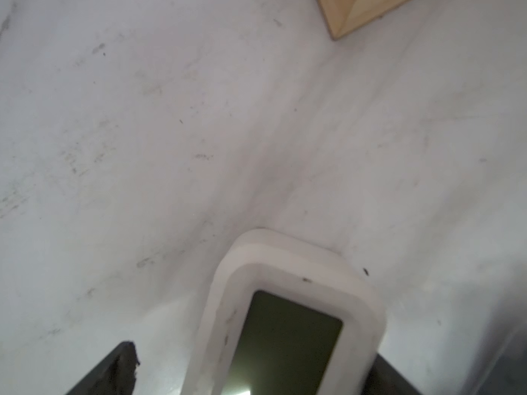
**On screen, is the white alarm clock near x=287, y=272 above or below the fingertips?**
above

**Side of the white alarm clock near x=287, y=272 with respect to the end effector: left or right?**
right

